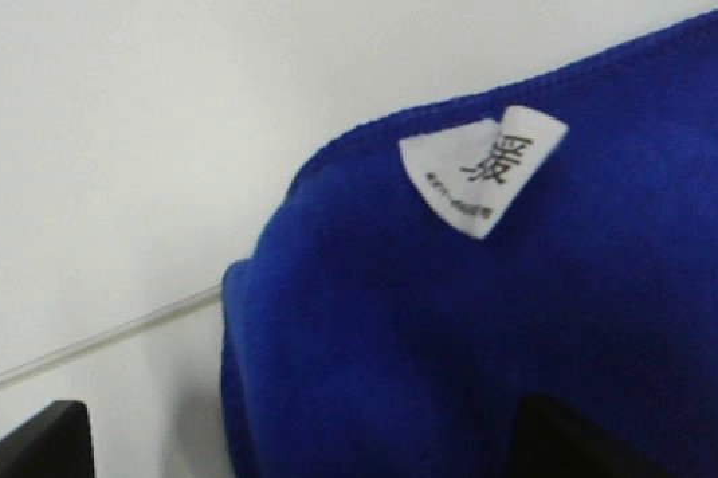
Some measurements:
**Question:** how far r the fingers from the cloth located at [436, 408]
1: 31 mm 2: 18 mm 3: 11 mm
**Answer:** 1

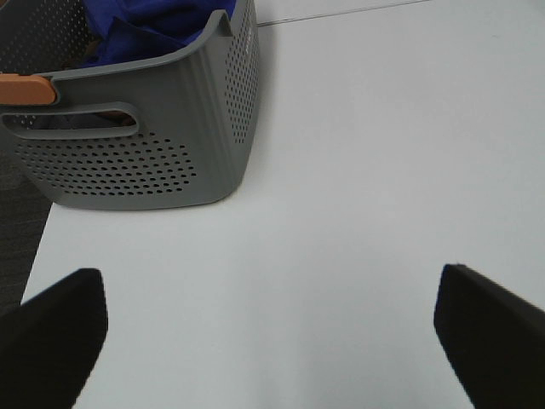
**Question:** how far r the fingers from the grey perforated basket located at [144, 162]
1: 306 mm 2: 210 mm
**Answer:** 1

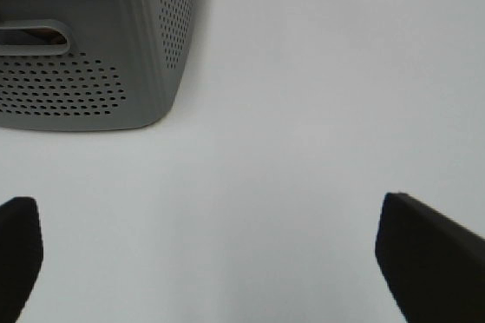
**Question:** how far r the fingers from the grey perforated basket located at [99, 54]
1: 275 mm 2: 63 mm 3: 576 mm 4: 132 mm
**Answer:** 1

